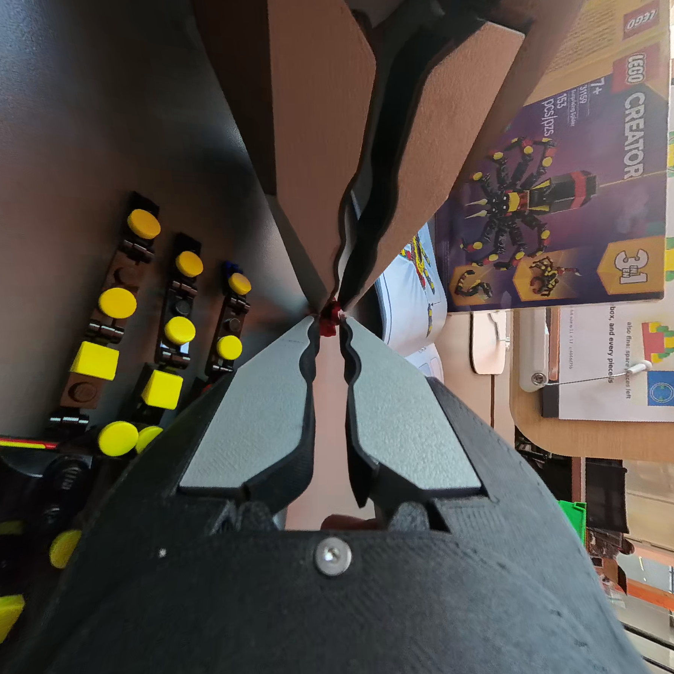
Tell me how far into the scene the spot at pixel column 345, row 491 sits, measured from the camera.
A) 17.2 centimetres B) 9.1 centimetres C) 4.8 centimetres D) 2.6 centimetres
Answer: A
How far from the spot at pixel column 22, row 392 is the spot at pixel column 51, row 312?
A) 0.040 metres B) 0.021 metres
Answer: B
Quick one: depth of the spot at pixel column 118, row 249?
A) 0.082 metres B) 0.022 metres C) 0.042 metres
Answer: A
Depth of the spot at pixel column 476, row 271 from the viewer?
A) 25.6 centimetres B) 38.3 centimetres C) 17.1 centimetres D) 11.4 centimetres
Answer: A
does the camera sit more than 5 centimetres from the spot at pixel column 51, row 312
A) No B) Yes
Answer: B
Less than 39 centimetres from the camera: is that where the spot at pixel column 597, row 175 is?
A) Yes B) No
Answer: A
